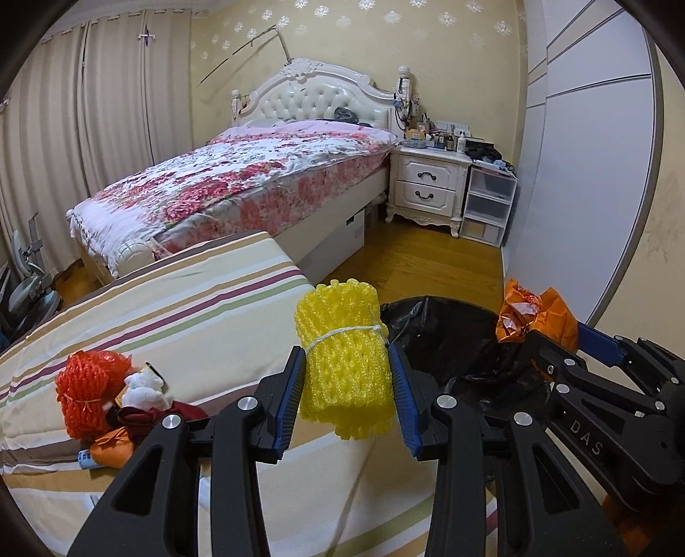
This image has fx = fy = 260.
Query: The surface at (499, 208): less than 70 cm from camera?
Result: No.
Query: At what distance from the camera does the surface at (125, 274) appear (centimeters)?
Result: Roughly 37.8 cm.
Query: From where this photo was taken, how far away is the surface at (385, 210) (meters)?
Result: Approximately 1.861 m.
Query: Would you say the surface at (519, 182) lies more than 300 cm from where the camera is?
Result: No.
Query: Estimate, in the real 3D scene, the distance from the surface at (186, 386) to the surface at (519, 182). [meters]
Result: They're about 1.897 m apart.
